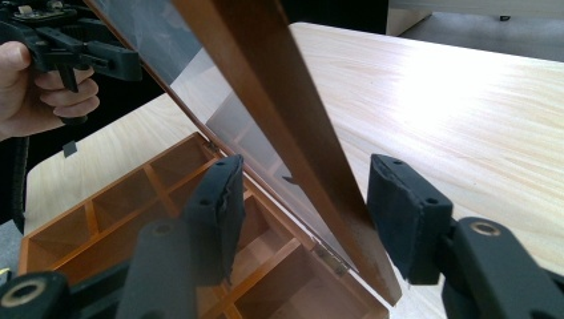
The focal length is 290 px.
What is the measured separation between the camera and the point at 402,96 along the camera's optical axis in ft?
1.190

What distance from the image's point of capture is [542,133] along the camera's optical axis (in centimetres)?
26.8

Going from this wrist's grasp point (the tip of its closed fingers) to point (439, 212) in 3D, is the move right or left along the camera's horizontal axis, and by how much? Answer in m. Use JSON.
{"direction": "right", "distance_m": 0.031}

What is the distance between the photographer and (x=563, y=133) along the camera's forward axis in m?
0.262

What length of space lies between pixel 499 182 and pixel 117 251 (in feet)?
1.108

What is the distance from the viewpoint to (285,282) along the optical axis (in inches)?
7.91

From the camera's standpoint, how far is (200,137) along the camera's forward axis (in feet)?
1.044

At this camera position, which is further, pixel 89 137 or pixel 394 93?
pixel 89 137

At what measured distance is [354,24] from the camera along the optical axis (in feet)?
4.269

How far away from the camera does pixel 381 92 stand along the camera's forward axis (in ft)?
1.249

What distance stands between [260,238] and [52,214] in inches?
11.91

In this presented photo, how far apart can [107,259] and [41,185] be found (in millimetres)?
280

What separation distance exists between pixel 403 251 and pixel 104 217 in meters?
0.298

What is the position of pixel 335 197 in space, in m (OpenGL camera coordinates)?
(0.014, -0.009, -0.073)

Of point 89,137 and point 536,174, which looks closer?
point 536,174

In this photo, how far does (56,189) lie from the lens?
416 millimetres

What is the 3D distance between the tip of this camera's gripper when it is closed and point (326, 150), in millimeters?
48

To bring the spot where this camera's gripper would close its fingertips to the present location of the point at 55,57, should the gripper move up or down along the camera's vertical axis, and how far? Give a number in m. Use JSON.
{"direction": "up", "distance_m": 0.085}

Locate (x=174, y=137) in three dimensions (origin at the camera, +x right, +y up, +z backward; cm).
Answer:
(-16.0, 3.4, -43.6)

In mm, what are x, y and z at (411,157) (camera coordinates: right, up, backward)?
(131, 3, -288)

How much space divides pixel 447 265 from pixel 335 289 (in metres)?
0.129

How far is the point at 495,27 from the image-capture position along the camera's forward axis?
5.652 ft

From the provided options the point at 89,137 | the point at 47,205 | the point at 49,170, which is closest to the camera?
the point at 47,205

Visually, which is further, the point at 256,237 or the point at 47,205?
the point at 47,205

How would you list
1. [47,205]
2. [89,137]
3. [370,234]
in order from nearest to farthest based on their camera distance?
1. [370,234]
2. [47,205]
3. [89,137]

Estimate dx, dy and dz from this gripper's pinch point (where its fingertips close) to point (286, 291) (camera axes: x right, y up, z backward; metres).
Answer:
(-0.005, -0.087, -0.096)

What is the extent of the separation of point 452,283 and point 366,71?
0.404 meters
